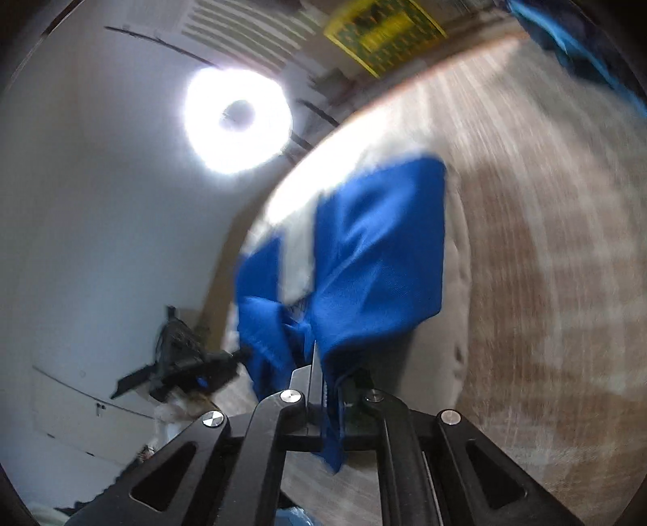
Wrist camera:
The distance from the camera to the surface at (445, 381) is 130 mm.
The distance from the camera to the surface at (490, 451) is 44 mm.
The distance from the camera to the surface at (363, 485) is 136 mm.
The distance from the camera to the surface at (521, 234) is 123 mm.
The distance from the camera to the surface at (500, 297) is 123 mm.
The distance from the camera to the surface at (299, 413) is 72 mm.
